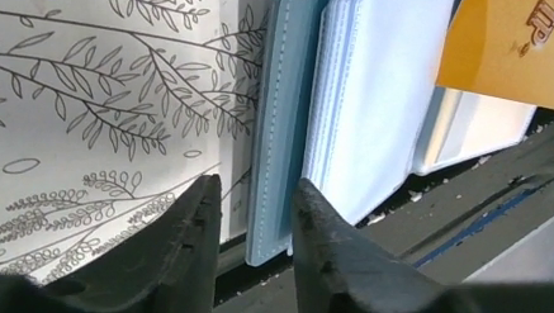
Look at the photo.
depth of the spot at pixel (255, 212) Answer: 17.6cm.
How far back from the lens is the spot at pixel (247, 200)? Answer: 18.6cm.
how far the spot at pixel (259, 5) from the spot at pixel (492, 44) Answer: 8.5cm.
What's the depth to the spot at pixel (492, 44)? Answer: 17.8cm.
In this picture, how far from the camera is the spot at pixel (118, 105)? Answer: 13.1cm.
